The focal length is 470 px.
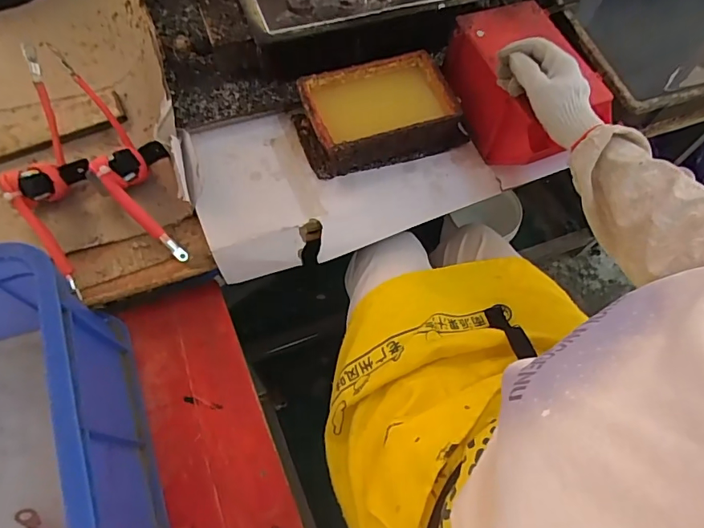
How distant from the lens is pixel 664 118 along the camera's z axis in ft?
2.423

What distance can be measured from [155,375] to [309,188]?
1.020 ft

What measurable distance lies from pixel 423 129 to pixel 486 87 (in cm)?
9.9

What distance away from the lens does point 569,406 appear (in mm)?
219

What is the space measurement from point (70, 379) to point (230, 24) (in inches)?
20.07

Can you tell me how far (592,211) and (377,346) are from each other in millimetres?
293

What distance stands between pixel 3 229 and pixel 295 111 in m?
0.414

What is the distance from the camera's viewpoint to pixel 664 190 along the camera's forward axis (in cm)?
44.2

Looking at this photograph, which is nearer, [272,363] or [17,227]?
[17,227]

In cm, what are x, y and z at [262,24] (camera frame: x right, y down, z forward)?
(-12.5, -33.8, 67.4)

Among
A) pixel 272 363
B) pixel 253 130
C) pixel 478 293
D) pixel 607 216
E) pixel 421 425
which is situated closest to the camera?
pixel 421 425

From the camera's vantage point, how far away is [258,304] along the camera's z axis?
1330 mm

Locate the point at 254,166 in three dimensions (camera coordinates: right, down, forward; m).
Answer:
(-0.132, -0.135, 0.663)

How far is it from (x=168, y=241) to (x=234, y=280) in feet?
0.310

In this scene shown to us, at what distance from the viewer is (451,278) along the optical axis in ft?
2.060

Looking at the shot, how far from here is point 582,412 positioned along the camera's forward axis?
210 millimetres

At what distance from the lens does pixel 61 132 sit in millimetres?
707

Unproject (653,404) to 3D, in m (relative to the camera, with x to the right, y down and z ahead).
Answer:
(0.126, 0.059, 0.188)

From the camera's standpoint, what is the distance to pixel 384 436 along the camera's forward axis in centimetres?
47.4

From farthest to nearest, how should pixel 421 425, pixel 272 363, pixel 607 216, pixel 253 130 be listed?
pixel 272 363, pixel 253 130, pixel 607 216, pixel 421 425

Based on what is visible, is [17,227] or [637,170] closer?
[637,170]

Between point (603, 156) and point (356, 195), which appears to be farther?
point (356, 195)

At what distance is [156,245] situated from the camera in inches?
24.92
